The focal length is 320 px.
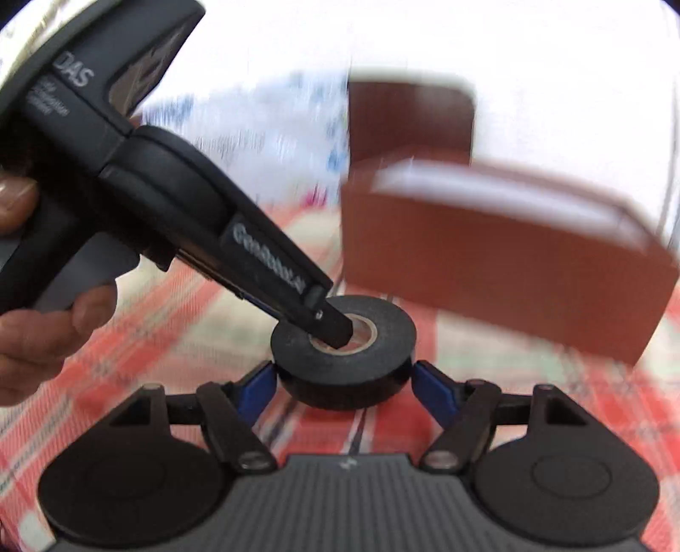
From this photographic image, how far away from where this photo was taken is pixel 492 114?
42.7cm

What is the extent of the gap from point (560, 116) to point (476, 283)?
0.440 m

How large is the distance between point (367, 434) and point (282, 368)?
6.5cm

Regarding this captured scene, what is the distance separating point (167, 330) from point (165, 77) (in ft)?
1.993

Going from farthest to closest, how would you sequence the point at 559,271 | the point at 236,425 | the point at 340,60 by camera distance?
the point at 340,60
the point at 559,271
the point at 236,425

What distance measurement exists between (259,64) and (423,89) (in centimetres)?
30.0

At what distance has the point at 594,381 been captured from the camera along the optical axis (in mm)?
174

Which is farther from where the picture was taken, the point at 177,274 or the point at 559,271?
the point at 177,274

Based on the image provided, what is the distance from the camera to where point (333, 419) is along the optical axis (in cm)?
16.3

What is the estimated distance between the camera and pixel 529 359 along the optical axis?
20.2 cm

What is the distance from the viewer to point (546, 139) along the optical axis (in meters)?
0.421

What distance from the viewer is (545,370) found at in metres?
0.190

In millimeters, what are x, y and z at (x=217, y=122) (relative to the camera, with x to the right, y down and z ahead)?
(-246, -322, 496)

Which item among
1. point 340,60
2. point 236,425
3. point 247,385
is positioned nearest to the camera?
point 236,425

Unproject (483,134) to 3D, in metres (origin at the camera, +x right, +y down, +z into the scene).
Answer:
(0.227, -0.266, 0.448)

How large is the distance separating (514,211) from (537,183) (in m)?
0.179

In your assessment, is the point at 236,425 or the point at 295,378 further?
the point at 295,378

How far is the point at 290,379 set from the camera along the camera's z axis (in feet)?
0.404

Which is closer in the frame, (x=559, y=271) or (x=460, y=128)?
(x=559, y=271)

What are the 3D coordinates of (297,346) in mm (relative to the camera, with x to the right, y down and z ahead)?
(-22, 23, 134)

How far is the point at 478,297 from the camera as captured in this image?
229 millimetres

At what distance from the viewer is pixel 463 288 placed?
0.233 meters

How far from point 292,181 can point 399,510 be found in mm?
549
